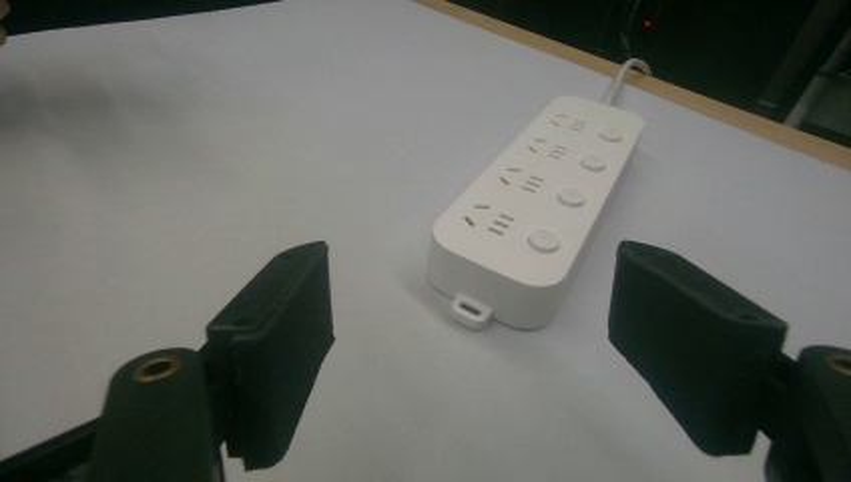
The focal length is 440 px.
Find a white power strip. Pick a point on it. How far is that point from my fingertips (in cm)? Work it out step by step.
Where the fingertips would meet: pixel (459, 266), depth ≈ 11.2 cm
White power strip: pixel (512, 229), depth ≈ 21.0 cm
Ahead = object depth − fingertip depth = 21.0 − 11.2 = 9.8 cm
Right of the fingertips ≈ 3.3 cm
Down from the fingertips ≈ -1.2 cm
Distance = √(ahead² + right² + down²) = √(9.8² + 3.3² + (-1.2)²) = 10.4 cm
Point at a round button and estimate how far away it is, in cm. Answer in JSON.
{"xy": [544, 244], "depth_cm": 20.2}
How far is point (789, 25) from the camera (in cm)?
142.2
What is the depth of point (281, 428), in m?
0.072
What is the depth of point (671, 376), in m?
0.081
